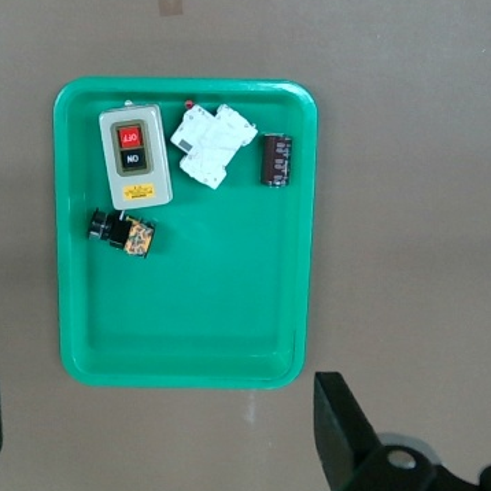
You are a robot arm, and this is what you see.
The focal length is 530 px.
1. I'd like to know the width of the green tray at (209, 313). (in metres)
0.264 metres
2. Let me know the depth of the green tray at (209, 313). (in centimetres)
59.3 centimetres
